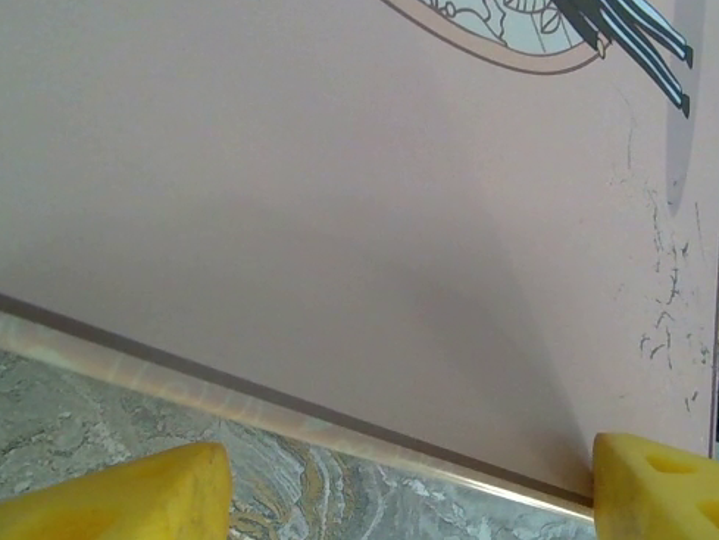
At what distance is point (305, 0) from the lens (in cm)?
7.6

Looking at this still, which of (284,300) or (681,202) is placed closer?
(284,300)

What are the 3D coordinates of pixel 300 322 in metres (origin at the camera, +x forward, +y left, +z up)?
(0.069, 0.007, -0.006)

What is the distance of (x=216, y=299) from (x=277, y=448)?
0.328 ft

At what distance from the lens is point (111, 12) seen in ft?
0.207

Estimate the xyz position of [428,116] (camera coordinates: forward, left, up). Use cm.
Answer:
(8.4, -1.0, 2.3)

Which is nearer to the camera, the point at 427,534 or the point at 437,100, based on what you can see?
the point at 437,100

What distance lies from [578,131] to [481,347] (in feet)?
0.154

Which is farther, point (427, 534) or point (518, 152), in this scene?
point (427, 534)

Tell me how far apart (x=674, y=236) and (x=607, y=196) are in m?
0.023

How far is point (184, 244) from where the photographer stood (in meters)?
0.063

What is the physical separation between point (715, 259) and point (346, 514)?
115 millimetres

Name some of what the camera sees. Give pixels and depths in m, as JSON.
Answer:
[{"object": "pink box", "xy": [285, 196], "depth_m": 0.070}]

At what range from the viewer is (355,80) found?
7.8 centimetres

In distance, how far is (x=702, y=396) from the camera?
0.114m

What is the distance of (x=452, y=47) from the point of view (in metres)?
0.088

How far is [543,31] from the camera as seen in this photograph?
0.331 ft

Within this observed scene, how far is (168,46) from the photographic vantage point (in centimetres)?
6.5
